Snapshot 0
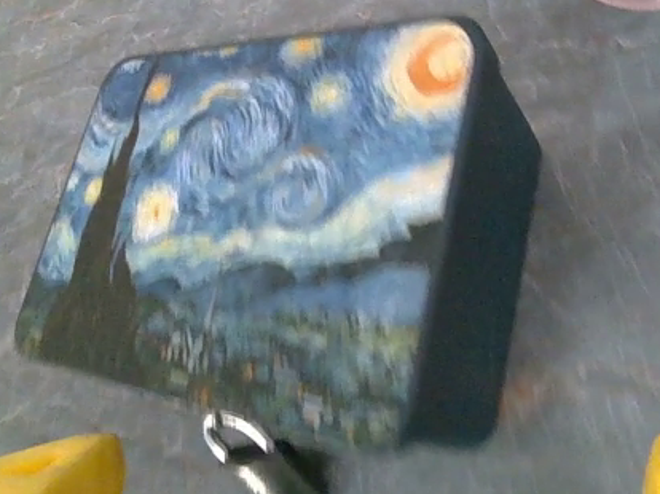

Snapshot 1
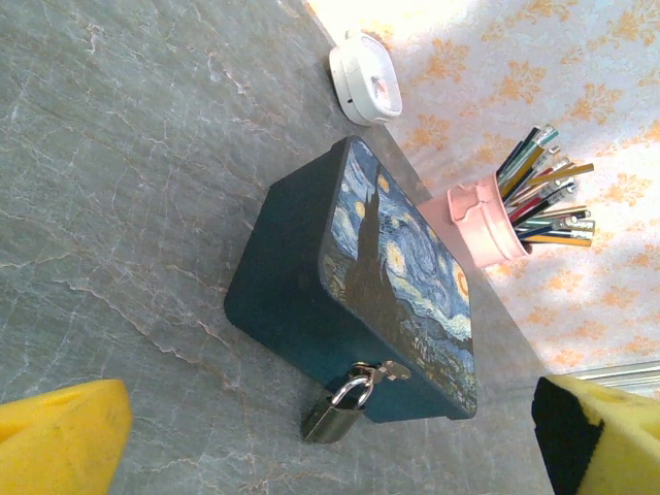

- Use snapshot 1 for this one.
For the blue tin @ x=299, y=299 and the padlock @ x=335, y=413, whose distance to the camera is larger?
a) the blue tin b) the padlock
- b) the padlock
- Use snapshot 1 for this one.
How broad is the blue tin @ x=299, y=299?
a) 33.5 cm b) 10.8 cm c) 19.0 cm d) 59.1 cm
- c) 19.0 cm
